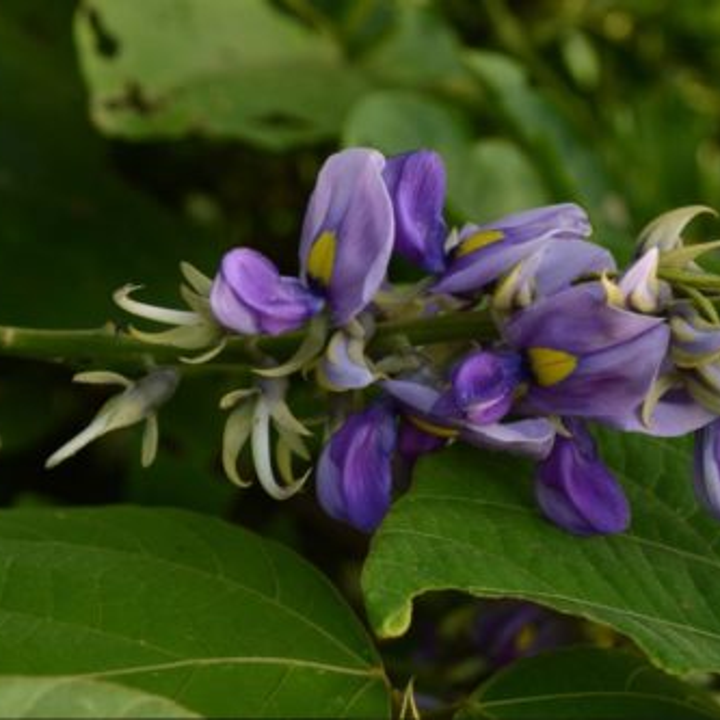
Q1. What is the longest dimension of the white flower part at column 122, row 409, in m?
A1. 0.016

Q2. How far away from the viewer does the white flower part at column 122, row 409 sit, in m?
A2. 0.240

Q3. Need depth of the purple flower at column 323, row 256 from the camera. Report lengths in m.
A3. 0.238

Q4. What is the depth value of the blue-purple petal at column 351, row 230, in m?
A4. 0.237

Q5. What is the longest measurement of the blue-purple petal at column 351, row 230, in m?
A5. 0.018

